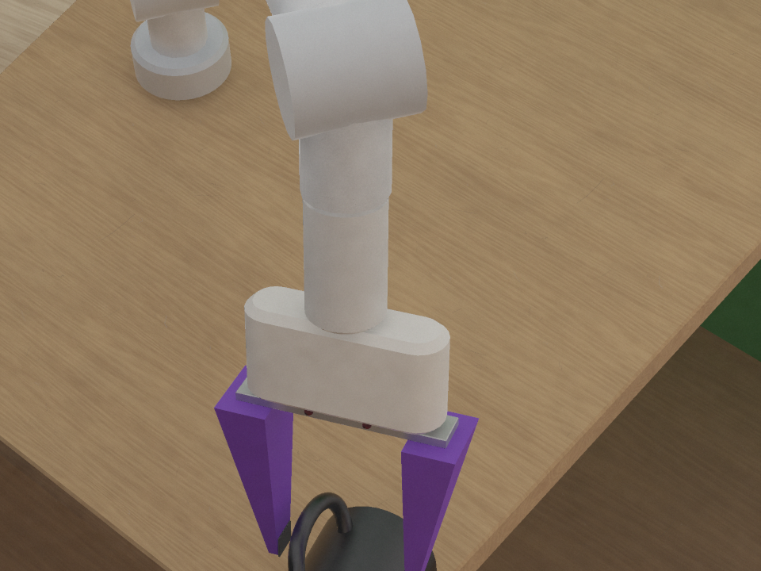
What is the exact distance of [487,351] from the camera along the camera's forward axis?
1.238m

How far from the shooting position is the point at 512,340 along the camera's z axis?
1244 mm

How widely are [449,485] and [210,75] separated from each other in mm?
561

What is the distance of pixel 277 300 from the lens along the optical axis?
930 mm

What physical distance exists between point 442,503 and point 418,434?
0.044 m

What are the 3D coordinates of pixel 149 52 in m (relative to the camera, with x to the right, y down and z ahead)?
(-0.186, -0.187, 1.391)

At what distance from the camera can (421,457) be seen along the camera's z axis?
92.5 centimetres

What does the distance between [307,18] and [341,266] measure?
0.132m

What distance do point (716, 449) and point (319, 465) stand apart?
1.132 meters

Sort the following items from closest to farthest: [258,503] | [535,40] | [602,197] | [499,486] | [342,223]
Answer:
[342,223], [258,503], [499,486], [602,197], [535,40]

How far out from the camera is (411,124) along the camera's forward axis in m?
1.382

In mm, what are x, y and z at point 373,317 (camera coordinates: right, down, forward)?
(-4, 17, 902)

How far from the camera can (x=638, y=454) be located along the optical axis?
2.204 meters

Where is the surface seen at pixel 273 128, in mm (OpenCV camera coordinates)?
(-86, -126, 1383)

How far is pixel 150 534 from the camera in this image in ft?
3.770

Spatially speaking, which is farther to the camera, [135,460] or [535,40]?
[535,40]

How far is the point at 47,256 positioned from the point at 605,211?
0.425 metres

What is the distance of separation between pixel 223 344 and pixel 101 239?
0.141 m

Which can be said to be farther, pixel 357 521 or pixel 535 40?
pixel 535 40

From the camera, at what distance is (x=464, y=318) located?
4.126 ft

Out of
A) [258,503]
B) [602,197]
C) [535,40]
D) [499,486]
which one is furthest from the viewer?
[535,40]

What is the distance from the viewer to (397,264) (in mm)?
1291

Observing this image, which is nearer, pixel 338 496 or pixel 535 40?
pixel 338 496
